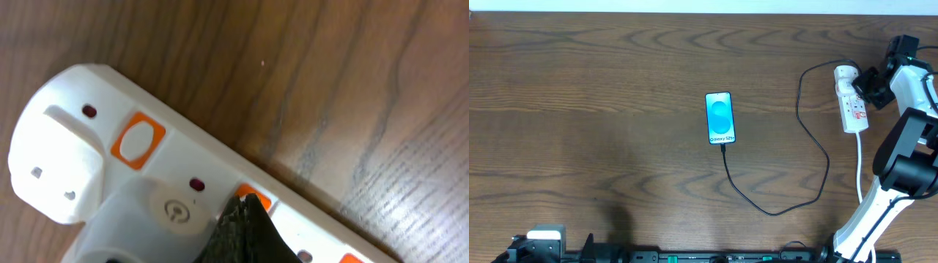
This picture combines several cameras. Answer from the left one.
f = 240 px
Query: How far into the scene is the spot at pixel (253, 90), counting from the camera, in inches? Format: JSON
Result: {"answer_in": 4.5}
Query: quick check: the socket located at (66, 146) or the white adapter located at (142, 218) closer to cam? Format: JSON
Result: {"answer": "white adapter"}
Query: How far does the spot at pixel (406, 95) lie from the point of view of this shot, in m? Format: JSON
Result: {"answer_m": 0.106}
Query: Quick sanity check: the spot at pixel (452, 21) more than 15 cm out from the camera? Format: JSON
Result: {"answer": false}
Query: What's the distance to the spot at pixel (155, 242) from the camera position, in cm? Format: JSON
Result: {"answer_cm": 7.6}
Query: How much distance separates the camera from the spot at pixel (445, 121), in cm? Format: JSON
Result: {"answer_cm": 10.5}
